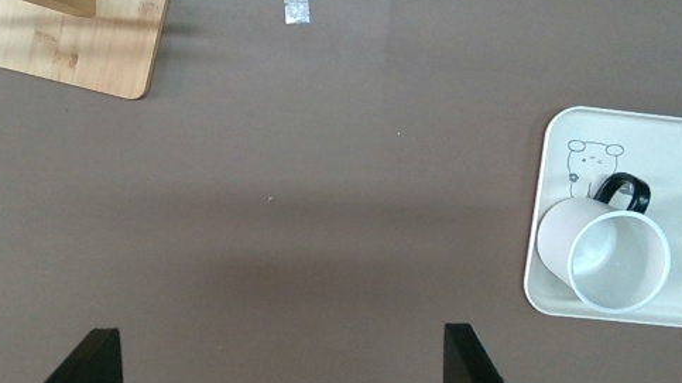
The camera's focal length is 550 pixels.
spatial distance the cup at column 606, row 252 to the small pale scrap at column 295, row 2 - 42 cm
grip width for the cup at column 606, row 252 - 10 cm
